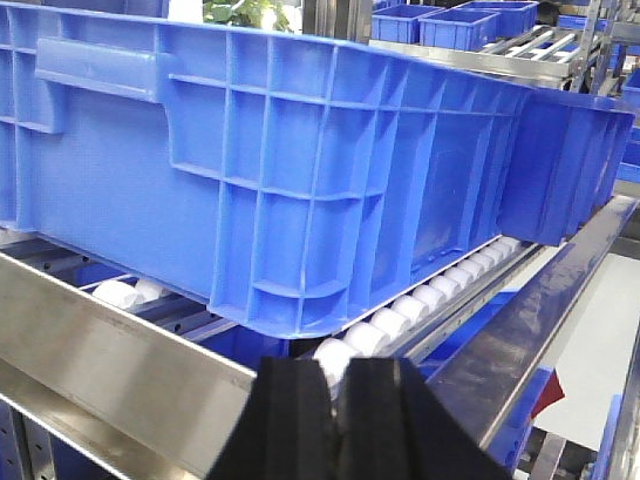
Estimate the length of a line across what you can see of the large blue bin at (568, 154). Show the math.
Physical size ≈ 16.9 cm
Edges: (546, 243), (583, 94)
Apparent size = sqrt((583 - 546)^2 + (243 - 94)^2) = 154 px
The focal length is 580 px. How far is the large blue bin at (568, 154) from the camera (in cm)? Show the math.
Distance from the camera = focal length * physical size / apparent size = 580 * 16.9 / 154 = 63.6 cm
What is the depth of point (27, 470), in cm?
74.4
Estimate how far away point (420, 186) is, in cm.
41.3
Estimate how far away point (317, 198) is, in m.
0.310
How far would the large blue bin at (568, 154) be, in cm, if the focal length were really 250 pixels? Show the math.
Distance from the camera = focal length * physical size / apparent size = 250 * 16.9 / 154 = 27.4 cm
